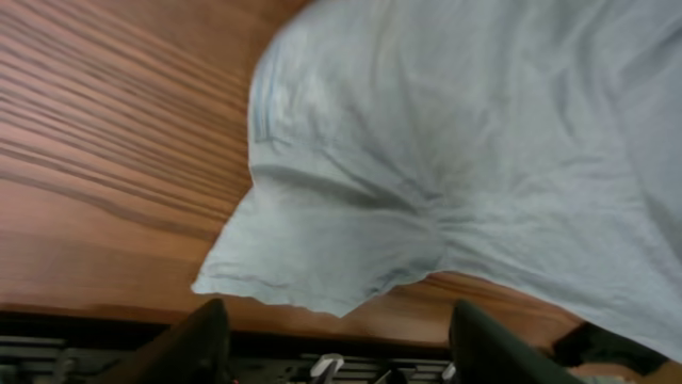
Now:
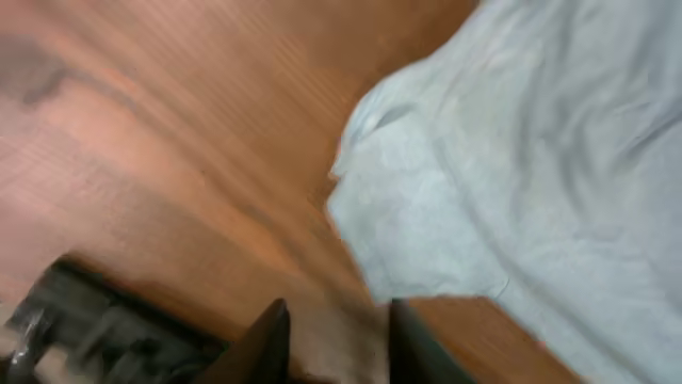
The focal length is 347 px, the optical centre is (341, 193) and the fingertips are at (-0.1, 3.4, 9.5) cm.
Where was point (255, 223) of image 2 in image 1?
[180, 237]
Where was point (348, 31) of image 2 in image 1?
out of view
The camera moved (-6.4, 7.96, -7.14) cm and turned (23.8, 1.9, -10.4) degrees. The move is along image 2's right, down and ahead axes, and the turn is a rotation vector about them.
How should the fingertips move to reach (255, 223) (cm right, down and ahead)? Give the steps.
Match in image 1: (180, 237)
Lens distortion: small
Without the rotation = (180, 237) rotated by (-23.8, -1.9, 10.4) degrees = (122, 364)
Shift in y = 364 − 223 = 141 px
Pixels from centre = 364 − 193 = 171 px
Depth = (focal length × move down − pixels from centre × move ahead) ÷ shift = (347 × 7.96 − 171 × (-7.14)) ÷ 141 = (2762.12 − (-1220.94)) ÷ 141 = 3983.06 ÷ 141 = 28.2 cm
Right of the camera = (x − centre x) × depth ÷ focal length = (255 − 341) × 28.2 ÷ 347 = -7.0 cm
Down from the camera = (y − centre y) × depth ÷ focal length = (223 − 193) × 28.2 ÷ 347 = 2.4 cm
Offset = (right, down, depth) − fingertips = (-7.0, 2.4, 28.2) − (-0.1, 3.4, 9.5) = (-6.9, -1.0, 18.7) cm
Between the fingers? no
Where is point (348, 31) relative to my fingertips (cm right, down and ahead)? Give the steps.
Match in image 1: out of view, so can't triangulate
Depth ≈ 25.5 cm
Right of the camera = (x − centre x) × depth ÷ focal length = (348 − 341) × 25.5 ÷ 347 = 0.5 cm
Down from the camera = (y − centre y) × depth ÷ focal length = (31 − 193) × 25.5 ÷ 347 = -11.9 cm
Offset = (right, down, depth) − fingertips = (0.5, -11.9, 25.5) − (-0.1, 3.4, 9.5) = (0.6, -15.3, 16.0) cm
Between the fingers? no
